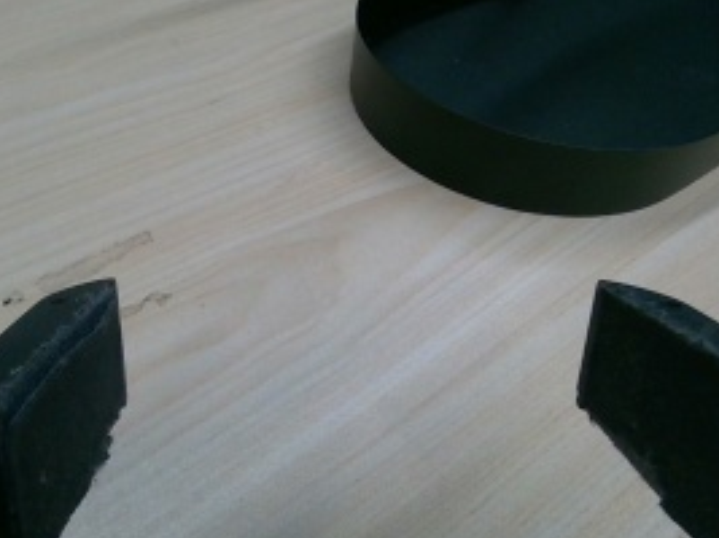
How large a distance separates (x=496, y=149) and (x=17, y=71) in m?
0.211

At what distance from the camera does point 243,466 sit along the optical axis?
148 mm

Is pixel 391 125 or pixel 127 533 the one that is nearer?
pixel 127 533

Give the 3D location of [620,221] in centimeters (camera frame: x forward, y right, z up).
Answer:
(22.1, 9.4, 1.7)

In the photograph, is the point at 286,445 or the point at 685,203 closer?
the point at 286,445

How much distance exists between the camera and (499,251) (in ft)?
0.675

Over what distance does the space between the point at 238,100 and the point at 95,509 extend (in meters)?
0.173

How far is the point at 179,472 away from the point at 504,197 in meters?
0.144

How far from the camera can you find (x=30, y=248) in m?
0.186

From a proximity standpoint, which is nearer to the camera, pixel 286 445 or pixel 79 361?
pixel 79 361

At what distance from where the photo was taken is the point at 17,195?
0.201m

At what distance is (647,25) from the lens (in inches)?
12.35

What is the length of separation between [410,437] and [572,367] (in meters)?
0.055

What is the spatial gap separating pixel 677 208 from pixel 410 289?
0.111 meters

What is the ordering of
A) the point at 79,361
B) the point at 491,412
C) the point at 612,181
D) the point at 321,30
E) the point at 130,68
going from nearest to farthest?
the point at 79,361 → the point at 491,412 → the point at 612,181 → the point at 130,68 → the point at 321,30

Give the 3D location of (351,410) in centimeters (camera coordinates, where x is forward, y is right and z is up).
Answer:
(16.2, -0.3, -3.9)

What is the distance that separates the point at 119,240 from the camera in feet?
0.630

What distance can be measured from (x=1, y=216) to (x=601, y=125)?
0.238m

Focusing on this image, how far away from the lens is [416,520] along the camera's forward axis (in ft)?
0.474

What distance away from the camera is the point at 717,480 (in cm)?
7.8

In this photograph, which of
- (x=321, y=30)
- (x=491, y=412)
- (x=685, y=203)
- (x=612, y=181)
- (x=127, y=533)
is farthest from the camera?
(x=321, y=30)

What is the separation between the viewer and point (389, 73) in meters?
0.216

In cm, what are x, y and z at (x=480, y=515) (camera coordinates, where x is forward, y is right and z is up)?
(14.7, 3.0, -6.1)
